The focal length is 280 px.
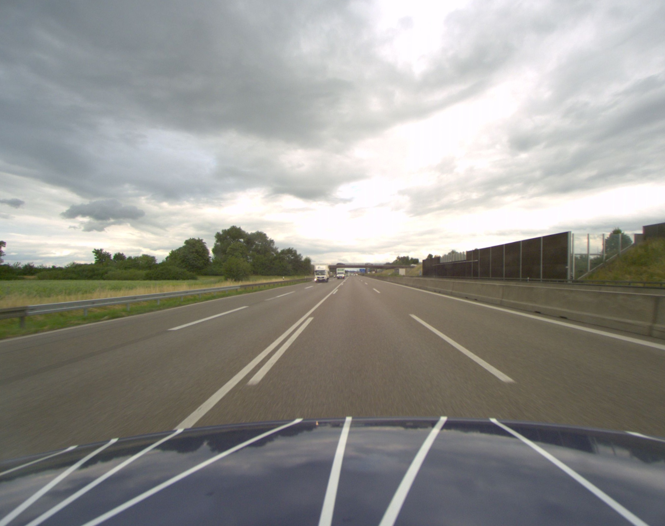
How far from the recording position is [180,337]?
8108mm

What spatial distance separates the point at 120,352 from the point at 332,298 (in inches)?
498

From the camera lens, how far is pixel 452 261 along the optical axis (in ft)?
247

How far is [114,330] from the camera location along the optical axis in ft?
31.0

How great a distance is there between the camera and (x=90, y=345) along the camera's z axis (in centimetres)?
751

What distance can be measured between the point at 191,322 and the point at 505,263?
52334 millimetres

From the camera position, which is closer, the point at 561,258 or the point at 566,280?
the point at 566,280

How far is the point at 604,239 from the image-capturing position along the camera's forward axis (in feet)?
115

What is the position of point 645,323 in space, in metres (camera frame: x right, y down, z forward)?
(6.87, 1.33, 5.65)

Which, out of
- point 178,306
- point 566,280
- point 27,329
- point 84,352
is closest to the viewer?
point 84,352

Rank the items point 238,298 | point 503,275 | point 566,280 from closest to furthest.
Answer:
point 238,298 < point 566,280 < point 503,275

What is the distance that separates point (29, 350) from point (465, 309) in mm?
13709

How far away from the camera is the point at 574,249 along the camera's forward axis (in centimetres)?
3543

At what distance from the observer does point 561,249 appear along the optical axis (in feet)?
115

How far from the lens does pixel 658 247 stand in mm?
30533

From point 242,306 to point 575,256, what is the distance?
42354mm

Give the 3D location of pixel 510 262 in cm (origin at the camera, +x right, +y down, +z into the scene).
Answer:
(3099, -14, 4689)

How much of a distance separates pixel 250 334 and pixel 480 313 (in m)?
8.29

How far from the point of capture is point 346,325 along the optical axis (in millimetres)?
8830

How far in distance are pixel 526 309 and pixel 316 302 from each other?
402 inches

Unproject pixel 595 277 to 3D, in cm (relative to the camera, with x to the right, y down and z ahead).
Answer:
(3206, 179, 3213)

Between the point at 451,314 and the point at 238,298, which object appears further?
the point at 238,298

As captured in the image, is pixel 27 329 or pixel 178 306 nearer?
pixel 27 329
